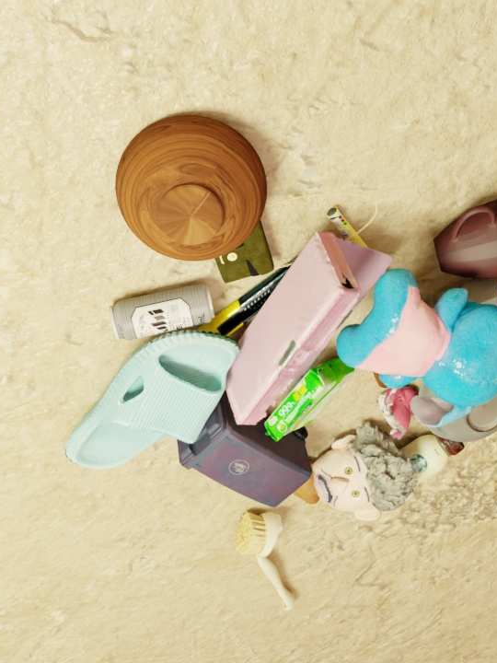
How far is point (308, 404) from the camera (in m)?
1.013
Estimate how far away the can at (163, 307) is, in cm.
91.2
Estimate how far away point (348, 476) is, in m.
1.104
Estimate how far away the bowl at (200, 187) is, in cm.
80.2
